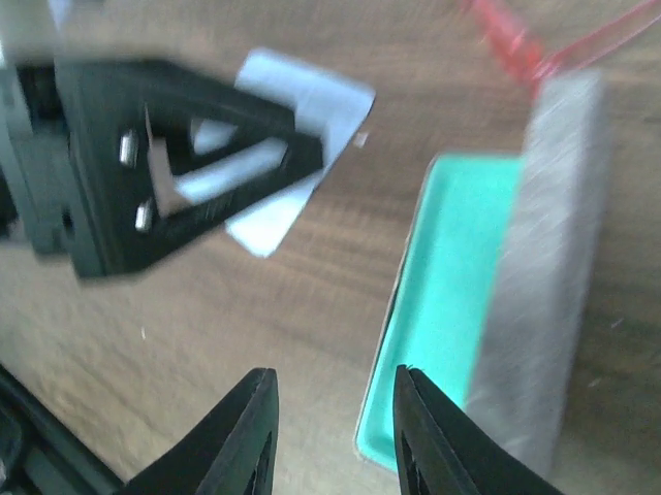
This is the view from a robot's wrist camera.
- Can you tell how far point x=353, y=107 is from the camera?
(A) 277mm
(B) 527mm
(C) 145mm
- (A)
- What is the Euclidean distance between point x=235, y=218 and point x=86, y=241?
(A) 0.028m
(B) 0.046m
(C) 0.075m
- (B)
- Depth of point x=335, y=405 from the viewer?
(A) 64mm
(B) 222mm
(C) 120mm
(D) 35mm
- (B)
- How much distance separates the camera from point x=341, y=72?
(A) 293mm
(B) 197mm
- (A)
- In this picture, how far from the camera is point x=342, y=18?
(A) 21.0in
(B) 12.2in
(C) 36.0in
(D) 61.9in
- (B)
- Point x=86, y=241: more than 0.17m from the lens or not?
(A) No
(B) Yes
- (A)
